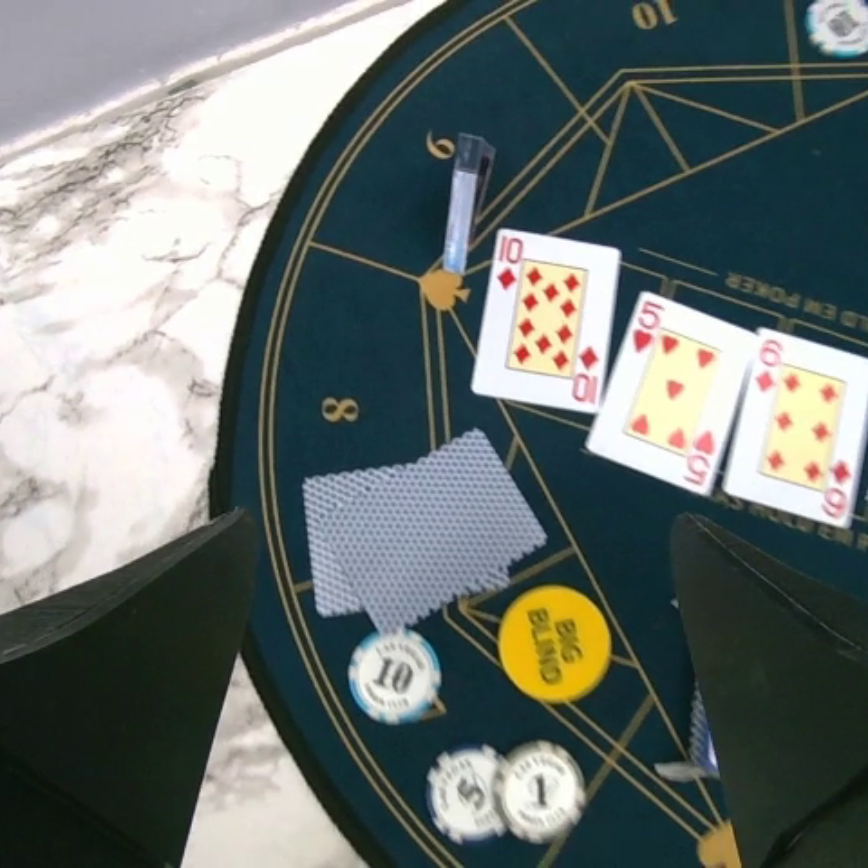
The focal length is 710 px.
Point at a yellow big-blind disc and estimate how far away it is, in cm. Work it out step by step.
Pixel: (554, 637)
Opposite edges: (514, 603), (595, 685)
Size in the image = √((595 - 514)² + (685 - 603)²) = 115 px
Actual size ≈ 5.2 cm
Distance from the camera = focal length · actual size / size in the image = 710 · 5.2 / 115 = 32.1 cm
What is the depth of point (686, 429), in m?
0.347
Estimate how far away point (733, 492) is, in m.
0.342
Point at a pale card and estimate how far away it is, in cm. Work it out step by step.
Pixel: (543, 351)
Opposite edges: (534, 404), (561, 238)
Size in the image = √((561 - 534)² + (404 - 238)²) = 168 px
Actual size ≈ 8.8 cm
Distance from the camera = focal length · actual size / size in the image = 710 · 8.8 / 168 = 37.2 cm
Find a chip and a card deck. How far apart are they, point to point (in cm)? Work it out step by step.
Chip: at (393, 673), depth ≈ 31.7 cm
Card deck: at (662, 420), depth ≈ 34.7 cm
Gap across the image ≈ 17.1 cm
Depth gap = 34.7 - 31.7 = 3.0 cm
Straight-line distance = √(gap across the image² + depth gap²) = √(17.1² + 3.0²) = 17.4 cm
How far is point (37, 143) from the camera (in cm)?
36.0
